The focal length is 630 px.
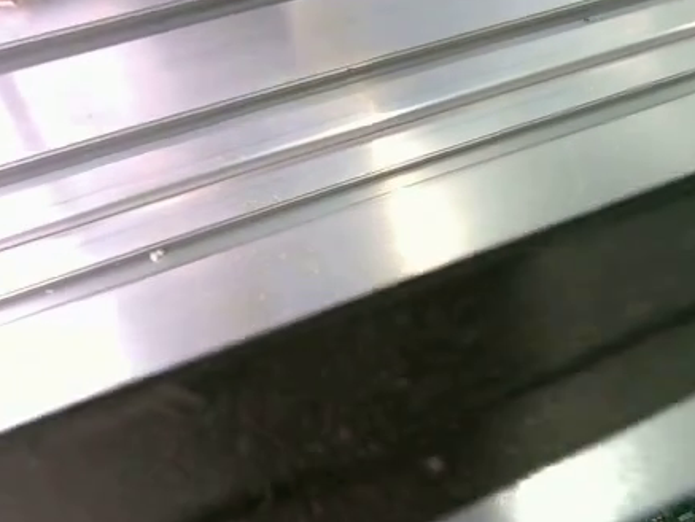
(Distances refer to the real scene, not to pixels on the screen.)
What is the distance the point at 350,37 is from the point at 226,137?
0.196 feet

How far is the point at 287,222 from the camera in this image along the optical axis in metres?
0.212

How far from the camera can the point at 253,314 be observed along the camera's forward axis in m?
0.201

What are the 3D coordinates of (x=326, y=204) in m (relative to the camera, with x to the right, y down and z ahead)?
(-0.007, -0.019, 0.216)

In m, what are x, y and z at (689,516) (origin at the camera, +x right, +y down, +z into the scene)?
(0.108, 0.080, 0.187)

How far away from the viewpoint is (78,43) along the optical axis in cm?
21.8

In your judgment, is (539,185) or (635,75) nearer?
(539,185)

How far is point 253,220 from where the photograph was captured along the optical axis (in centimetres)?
21.1

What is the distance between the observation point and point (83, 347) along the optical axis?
0.628ft

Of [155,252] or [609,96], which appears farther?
[609,96]

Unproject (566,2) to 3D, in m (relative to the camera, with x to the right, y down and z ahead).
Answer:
(0.087, -0.102, 0.252)

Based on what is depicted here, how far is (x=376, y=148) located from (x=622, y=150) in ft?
0.309

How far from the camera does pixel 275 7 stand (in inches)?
9.17

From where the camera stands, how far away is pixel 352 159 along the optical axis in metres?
0.222

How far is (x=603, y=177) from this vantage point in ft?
0.755

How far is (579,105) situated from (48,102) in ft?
0.616

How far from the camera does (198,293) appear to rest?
0.661ft

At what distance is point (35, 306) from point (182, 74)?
0.298ft

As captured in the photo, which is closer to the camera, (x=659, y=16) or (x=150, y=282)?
(x=150, y=282)

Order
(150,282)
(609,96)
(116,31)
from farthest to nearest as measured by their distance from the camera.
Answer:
1. (609,96)
2. (116,31)
3. (150,282)

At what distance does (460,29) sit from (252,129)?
89 millimetres

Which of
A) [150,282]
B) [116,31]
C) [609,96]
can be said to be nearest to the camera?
[150,282]

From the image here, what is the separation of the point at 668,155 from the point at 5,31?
0.237 meters
